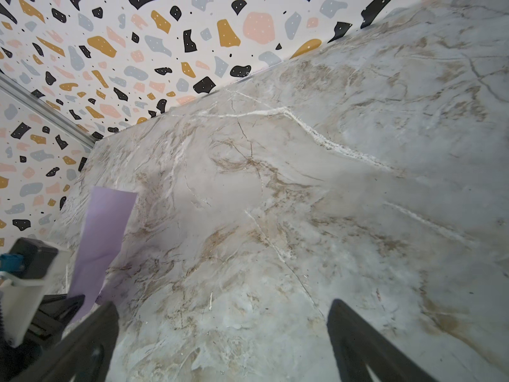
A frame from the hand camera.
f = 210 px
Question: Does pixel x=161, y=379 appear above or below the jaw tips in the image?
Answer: Below.

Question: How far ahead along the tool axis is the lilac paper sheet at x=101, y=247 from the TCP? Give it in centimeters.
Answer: 19.0 centimeters.

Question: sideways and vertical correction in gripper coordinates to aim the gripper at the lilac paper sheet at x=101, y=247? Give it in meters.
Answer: Left 0.179 meters / down 0.130 meters.

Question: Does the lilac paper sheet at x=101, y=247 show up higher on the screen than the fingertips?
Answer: Yes.

